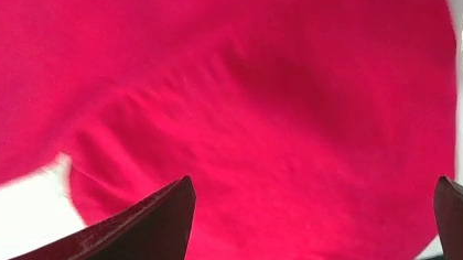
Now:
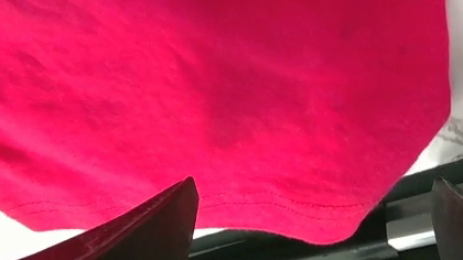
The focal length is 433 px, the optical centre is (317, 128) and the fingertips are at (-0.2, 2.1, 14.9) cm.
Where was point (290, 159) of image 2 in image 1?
[340, 238]
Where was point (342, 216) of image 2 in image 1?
out of view
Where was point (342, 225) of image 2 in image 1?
out of view
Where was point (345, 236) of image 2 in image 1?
out of view
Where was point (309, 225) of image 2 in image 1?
out of view
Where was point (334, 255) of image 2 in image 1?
out of view
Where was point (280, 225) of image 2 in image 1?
out of view
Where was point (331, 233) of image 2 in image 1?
out of view
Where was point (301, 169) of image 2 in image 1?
[347, 246]
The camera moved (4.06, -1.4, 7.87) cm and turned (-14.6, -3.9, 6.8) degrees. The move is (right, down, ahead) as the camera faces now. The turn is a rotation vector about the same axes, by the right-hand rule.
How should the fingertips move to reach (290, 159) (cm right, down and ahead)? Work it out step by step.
In image 1: (340, 238)
Lens distortion: small
Without the rotation = (340, 238) rotated by (14.6, 3.9, -6.8) degrees = (375, 121)
Disparity in x = 375 − 290 = 85 px
Pixels from centre = 375 − 317 = 58 px
Depth = (focal length × move right − pixels from centre × move ahead) ÷ disparity = (433 × 4.06 − 58 × 7.87) ÷ 85 = (1757.98 − 456.46) ÷ 85 = 1301.52 ÷ 85 = 15.3 cm
Right of the camera = (x − centre x) × depth ÷ focal length = (290 − 317) × 15.3 ÷ 433 = -1.0 cm
Down from the camera = (y − centre y) × depth ÷ focal length = (159 − 128) × 15.3 ÷ 433 = 1.1 cm
From the fingertips = (right, down, depth) − fingertips = (-1.0, 1.1, 15.3) − (-0.2, 2.1, 14.9) = (-0.8, -1.0, 0.4) cm
Between the fingers? maybe
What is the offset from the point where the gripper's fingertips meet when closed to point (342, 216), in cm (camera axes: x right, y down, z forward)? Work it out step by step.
In image 1: out of view, so can't triangulate
Estimated depth ≈ 16.5 cm
Right of the camera = (x − centre x) × depth ÷ focal length = (342 − 317) × 16.5 ÷ 433 = 1.0 cm
Down from the camera = (y − centre y) × depth ÷ focal length = (216 − 128) × 16.5 ÷ 433 = 3.4 cm
From the fingertips = (right, down, depth) − fingertips = (1.0, 3.4, 16.5) − (-0.2, 2.1, 14.9) = (1.2, 1.3, 1.6) cm
Between the fingers? no
